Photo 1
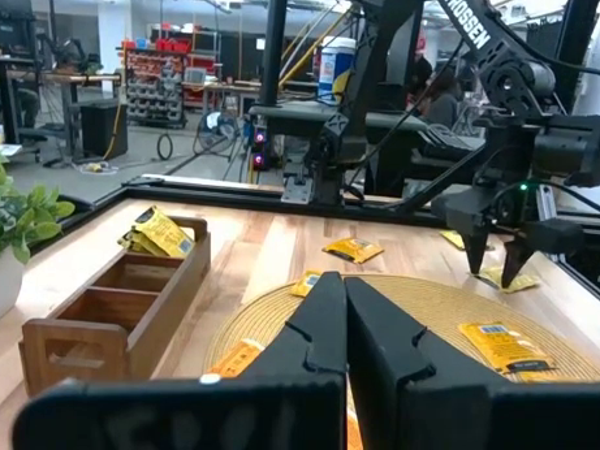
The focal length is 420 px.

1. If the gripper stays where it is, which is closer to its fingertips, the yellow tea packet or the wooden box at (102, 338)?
wooden box
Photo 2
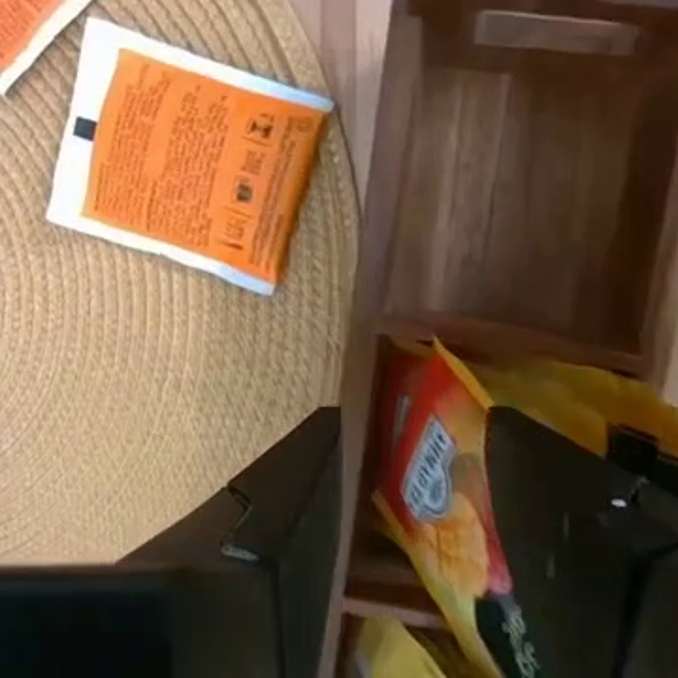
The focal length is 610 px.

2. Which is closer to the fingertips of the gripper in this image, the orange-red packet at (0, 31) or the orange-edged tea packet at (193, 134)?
orange-edged tea packet
